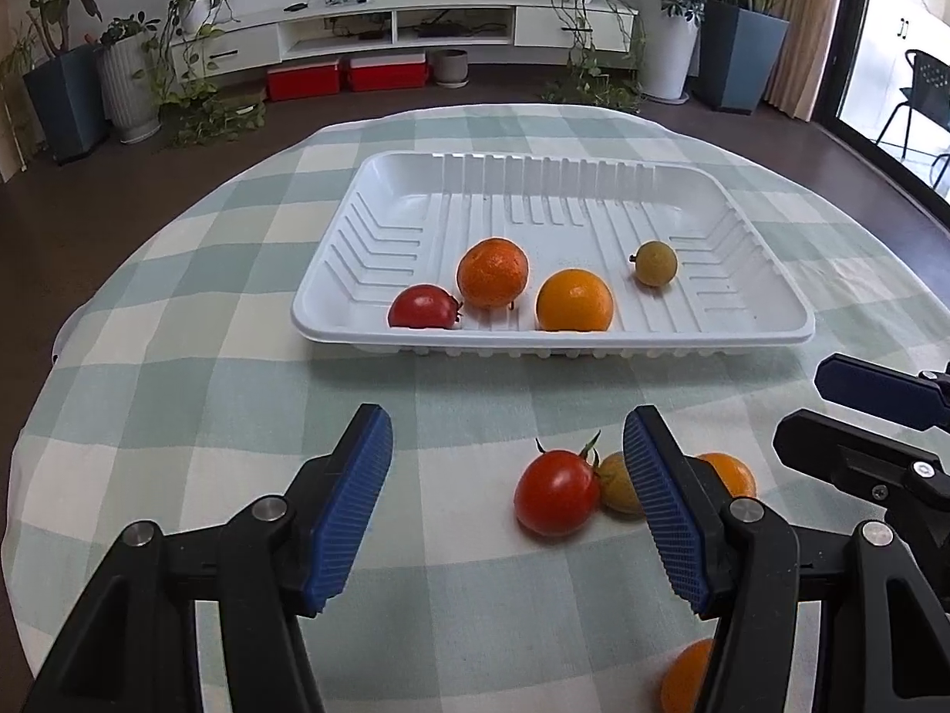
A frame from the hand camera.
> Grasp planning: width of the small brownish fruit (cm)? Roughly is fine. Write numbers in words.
three centimetres
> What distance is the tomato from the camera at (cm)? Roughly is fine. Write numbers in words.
twenty-three centimetres
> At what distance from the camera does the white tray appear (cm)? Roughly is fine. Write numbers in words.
twenty-six centimetres
